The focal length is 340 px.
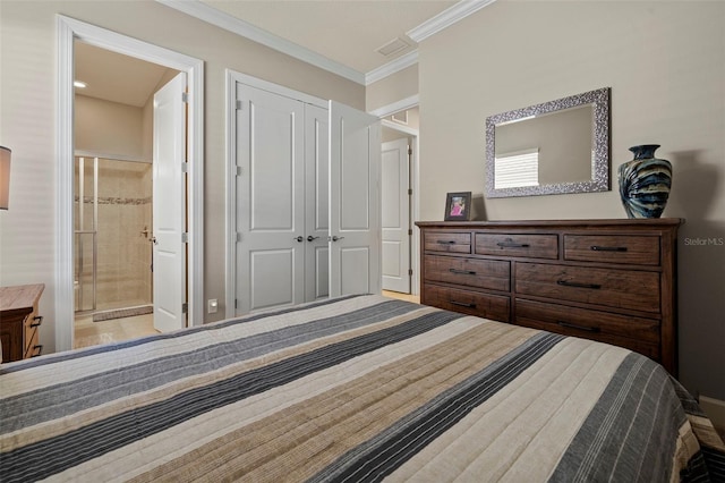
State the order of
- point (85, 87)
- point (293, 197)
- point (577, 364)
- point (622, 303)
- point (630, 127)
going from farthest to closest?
point (85, 87), point (293, 197), point (630, 127), point (622, 303), point (577, 364)

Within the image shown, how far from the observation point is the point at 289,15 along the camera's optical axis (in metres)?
2.97

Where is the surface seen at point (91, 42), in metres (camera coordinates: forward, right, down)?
(2.44, -1.96, -1.44)

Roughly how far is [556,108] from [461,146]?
0.75 meters

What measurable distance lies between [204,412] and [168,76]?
425cm

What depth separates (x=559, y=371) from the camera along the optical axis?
2.85 feet

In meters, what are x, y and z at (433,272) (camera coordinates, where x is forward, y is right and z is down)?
(2.53, 0.53, 0.23)

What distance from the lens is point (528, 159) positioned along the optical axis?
2.46 m

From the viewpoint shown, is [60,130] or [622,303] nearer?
[622,303]

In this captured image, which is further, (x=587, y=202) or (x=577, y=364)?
(x=587, y=202)

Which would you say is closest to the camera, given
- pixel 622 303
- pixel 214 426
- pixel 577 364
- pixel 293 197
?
pixel 214 426

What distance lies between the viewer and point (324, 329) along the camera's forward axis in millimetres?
1238

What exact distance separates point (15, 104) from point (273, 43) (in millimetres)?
2102

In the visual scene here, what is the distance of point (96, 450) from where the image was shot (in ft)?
1.86

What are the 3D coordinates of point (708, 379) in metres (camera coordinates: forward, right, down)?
(1.81, 1.85, 0.74)

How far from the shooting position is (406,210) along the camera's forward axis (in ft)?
16.5

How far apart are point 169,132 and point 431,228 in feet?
8.48

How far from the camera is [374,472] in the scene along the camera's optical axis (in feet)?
1.69

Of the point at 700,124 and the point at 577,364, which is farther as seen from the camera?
the point at 700,124

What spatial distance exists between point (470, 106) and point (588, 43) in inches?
33.5

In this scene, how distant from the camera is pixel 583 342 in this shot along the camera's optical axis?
108cm

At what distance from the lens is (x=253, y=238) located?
3.25 meters

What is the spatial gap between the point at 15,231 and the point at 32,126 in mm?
698
